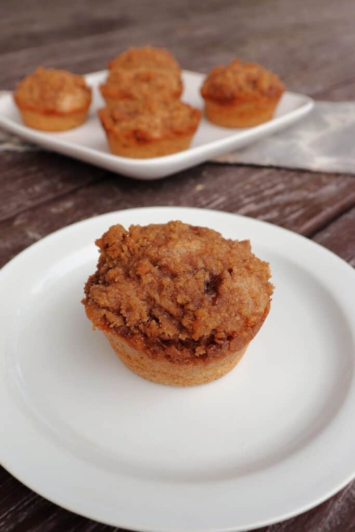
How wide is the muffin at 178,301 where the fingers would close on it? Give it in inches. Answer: Roughly 2.7 in.
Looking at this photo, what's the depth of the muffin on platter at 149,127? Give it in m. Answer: Maybe 0.548 m.
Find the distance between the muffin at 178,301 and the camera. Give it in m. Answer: Estimated at 0.361 m.
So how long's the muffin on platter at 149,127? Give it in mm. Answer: My estimate is 62 mm.
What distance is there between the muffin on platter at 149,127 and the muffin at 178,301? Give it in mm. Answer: My estimate is 215 mm.
